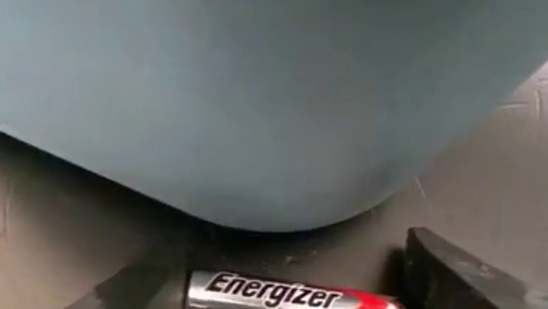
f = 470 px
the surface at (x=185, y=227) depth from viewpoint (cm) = 11.4
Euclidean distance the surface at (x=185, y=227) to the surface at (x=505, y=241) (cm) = 7.9
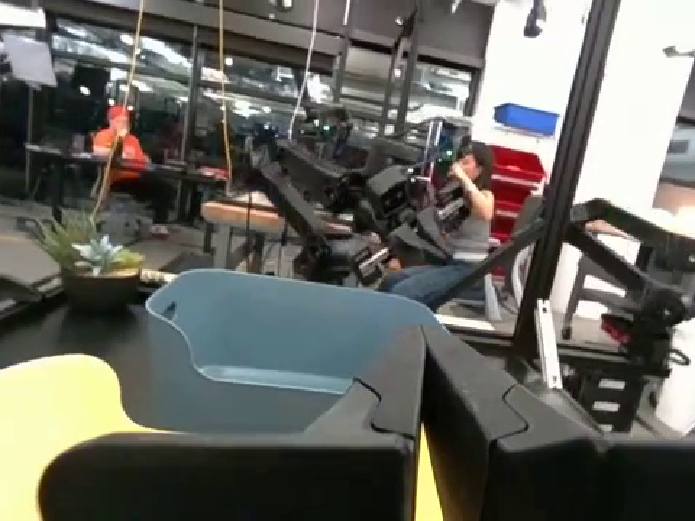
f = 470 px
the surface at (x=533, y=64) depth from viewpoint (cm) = 413.7
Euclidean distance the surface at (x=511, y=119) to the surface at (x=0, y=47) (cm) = 471.3
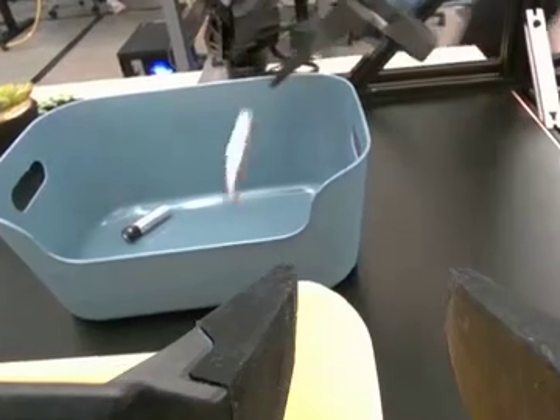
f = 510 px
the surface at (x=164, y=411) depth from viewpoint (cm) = 4.3
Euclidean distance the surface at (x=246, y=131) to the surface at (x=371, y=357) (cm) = 34.7
